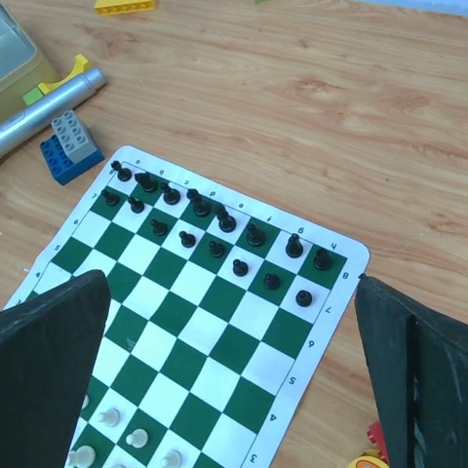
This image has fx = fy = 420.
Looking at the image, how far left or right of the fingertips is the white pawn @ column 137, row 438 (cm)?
Best guess: 9.3 centimetres left.
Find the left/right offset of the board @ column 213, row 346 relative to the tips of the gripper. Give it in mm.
28 millimetres left, approximately.
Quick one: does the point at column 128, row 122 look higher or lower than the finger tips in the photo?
The point at column 128, row 122 is higher in the photo.
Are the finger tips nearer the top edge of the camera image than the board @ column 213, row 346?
Yes.
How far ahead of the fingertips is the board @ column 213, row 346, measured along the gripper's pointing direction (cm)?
9.2 centimetres or so.
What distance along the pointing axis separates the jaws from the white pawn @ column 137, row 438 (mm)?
Estimated 15 millimetres.
